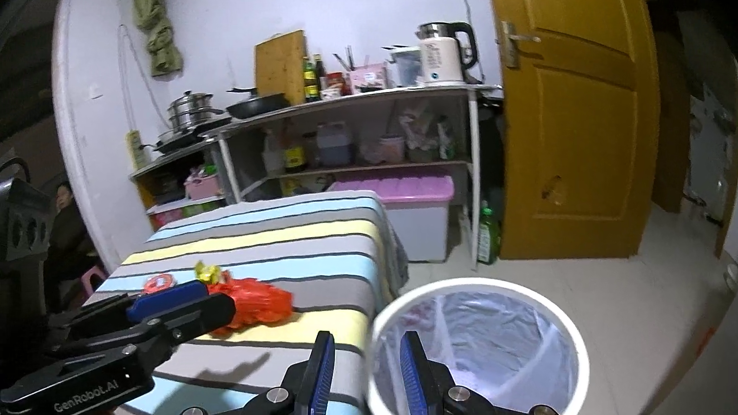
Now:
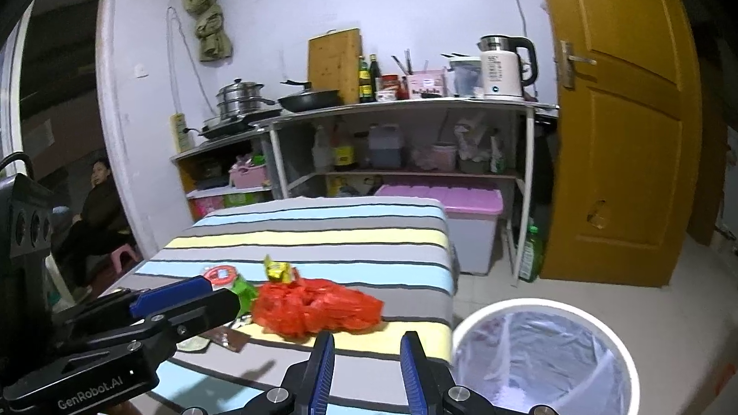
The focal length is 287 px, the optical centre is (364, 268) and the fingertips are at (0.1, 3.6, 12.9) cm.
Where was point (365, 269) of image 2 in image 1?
[289, 265]
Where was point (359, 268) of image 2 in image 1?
[284, 264]
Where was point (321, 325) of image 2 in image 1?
[239, 320]
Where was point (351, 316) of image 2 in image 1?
[263, 309]
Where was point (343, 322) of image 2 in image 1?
[257, 316]
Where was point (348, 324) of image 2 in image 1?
[262, 317]
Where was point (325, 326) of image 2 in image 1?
[243, 321]
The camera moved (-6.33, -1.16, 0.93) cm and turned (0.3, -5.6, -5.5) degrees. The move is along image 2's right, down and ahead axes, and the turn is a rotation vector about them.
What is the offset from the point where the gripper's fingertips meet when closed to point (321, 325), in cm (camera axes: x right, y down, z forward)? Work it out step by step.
In image 1: (239, 320)
Lens distortion: too large to triangulate
Estimated depth ≈ 26.7 cm
Right of the camera = (x - centre x) · depth / focal length = (321 - 364) · 26.7 / 287 = -4.0 cm
Down from the camera = (y - centre y) · depth / focal length = (325 - 268) · 26.7 / 287 = 5.3 cm
From the fingertips = (right, down, depth) - fingertips = (-4.0, 5.3, 26.7) - (0.1, 3.6, 12.9) = (-4.1, 1.7, 13.8) cm
Between the fingers? no
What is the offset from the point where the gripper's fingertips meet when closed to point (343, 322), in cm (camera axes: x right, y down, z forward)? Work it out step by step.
In image 1: (257, 316)
Lens distortion: too large to triangulate
Estimated depth ≈ 26.8 cm
Right of the camera = (x - centre x) · depth / focal length = (343 - 364) · 26.8 / 287 = -2.0 cm
Down from the camera = (y - centre y) · depth / focal length = (322 - 268) · 26.8 / 287 = 5.0 cm
From the fingertips = (right, down, depth) - fingertips = (-2.0, 5.0, 26.8) - (0.1, 3.6, 12.9) = (-2.1, 1.4, 13.9) cm
Between the fingers? no
